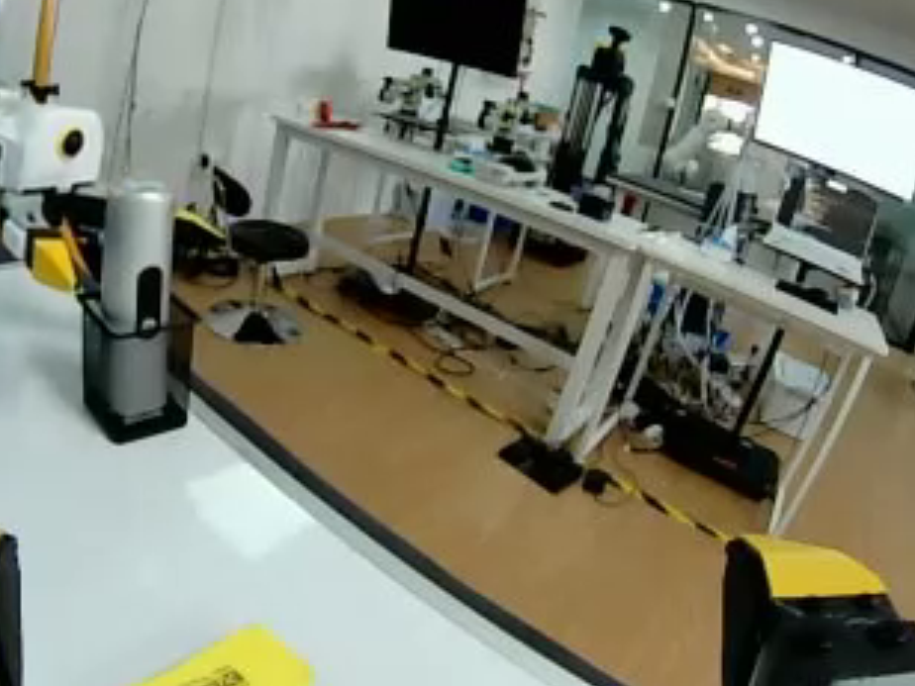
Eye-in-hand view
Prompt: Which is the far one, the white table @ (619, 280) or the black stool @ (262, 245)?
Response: The farther one is the black stool.

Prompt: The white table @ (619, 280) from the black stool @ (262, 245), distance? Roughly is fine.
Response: Just about 118 cm.

